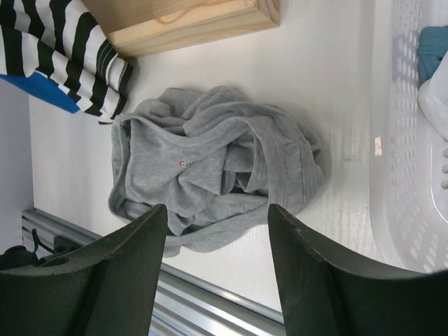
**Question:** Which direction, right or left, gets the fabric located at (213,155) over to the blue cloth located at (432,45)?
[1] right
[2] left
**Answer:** 1

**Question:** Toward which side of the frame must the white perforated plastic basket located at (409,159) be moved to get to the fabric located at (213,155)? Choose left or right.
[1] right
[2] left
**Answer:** 2

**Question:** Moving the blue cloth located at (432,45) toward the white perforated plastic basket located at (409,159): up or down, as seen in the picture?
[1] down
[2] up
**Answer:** 1

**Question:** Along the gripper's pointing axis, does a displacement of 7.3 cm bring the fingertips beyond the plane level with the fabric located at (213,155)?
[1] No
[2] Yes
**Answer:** 1

